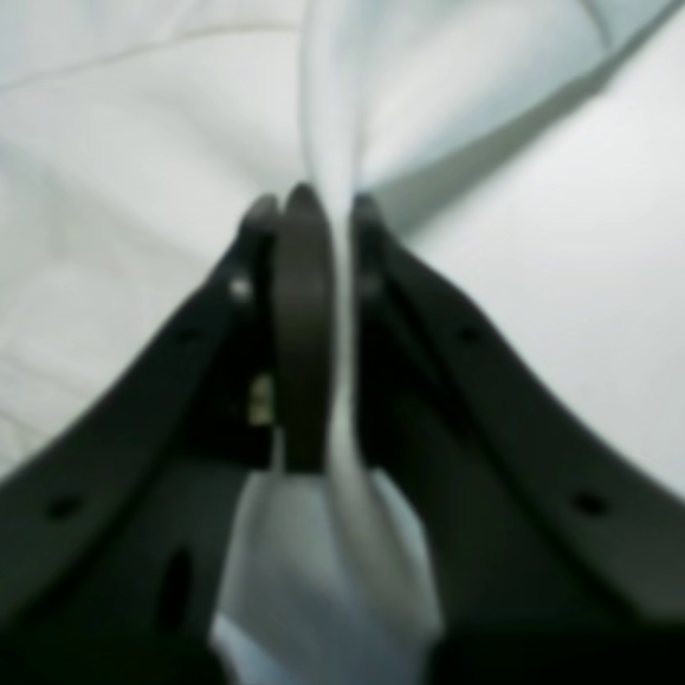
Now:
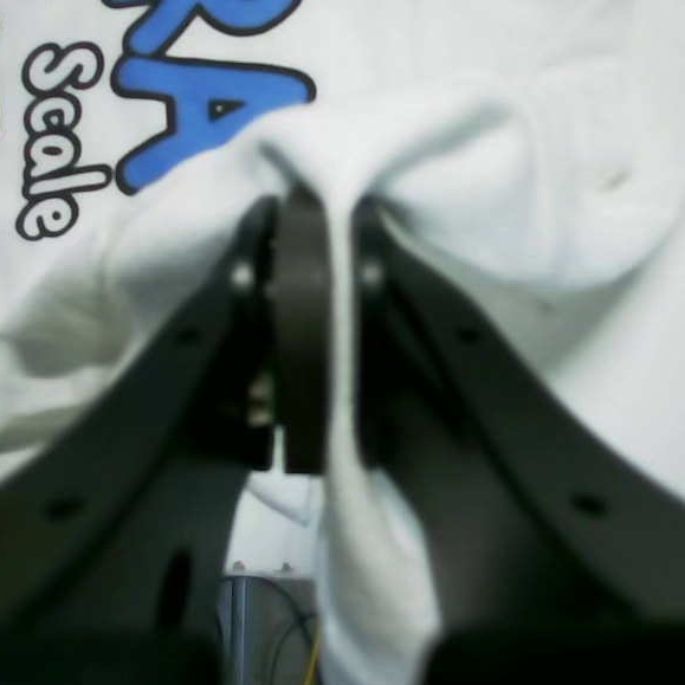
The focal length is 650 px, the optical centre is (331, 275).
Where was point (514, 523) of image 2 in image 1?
on the gripper
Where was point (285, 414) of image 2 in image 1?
on the gripper
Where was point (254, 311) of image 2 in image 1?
on the gripper
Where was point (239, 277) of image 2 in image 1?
on the gripper
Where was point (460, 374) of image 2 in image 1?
on the gripper
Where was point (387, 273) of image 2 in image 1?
on the gripper
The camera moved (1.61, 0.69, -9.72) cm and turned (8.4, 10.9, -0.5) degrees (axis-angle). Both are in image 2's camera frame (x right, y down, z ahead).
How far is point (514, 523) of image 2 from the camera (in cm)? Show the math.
In image 1: it moves with the camera, so can't triangulate
Depth ≈ 6.1 cm
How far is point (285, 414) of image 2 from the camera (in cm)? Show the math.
In image 1: it moves with the camera, so can't triangulate
Depth ≈ 9.9 cm
